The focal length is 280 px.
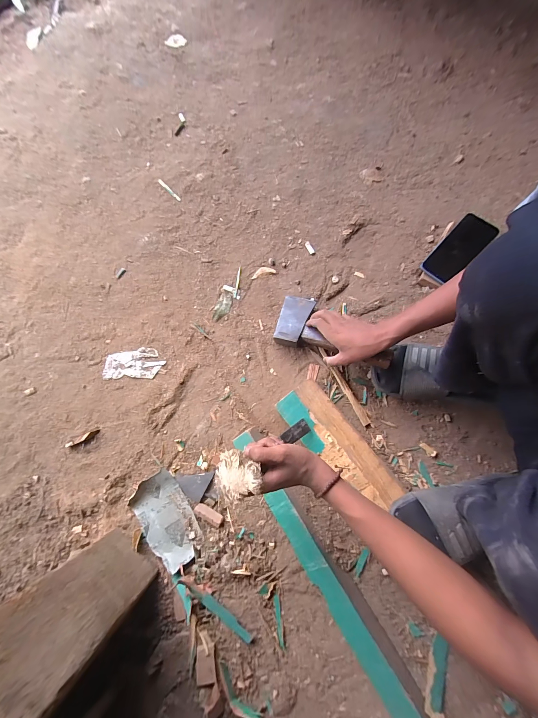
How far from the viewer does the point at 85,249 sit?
0.665 metres

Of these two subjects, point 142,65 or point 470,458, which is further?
point 142,65

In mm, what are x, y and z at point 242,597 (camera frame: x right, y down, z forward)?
(-47, 424, 504)

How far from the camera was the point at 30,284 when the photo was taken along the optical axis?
64.8 cm

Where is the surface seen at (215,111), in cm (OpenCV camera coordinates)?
(-14.1, -64.8, 74.3)

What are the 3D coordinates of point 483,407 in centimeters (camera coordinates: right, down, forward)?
(42.0, 9.4, 55.6)

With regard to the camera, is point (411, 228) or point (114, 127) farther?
point (114, 127)

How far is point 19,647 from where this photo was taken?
0.284 meters

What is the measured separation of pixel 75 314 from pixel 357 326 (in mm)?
607

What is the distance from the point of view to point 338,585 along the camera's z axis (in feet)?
1.596

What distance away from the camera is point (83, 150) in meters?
0.724

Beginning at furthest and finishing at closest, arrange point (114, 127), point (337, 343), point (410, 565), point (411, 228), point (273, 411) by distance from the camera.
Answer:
point (114, 127)
point (411, 228)
point (273, 411)
point (337, 343)
point (410, 565)

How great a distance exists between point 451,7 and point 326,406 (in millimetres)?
1197

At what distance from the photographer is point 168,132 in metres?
0.738

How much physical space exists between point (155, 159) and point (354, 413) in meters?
0.785

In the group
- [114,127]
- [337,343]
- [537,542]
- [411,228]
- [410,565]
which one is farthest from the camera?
[114,127]

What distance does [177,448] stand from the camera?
571 mm

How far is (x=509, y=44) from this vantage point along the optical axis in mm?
740

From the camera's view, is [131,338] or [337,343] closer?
[337,343]

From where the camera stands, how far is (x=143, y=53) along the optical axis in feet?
2.559

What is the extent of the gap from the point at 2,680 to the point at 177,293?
1.929 feet

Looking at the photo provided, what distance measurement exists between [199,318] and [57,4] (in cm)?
108.4

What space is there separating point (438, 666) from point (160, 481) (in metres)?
0.568
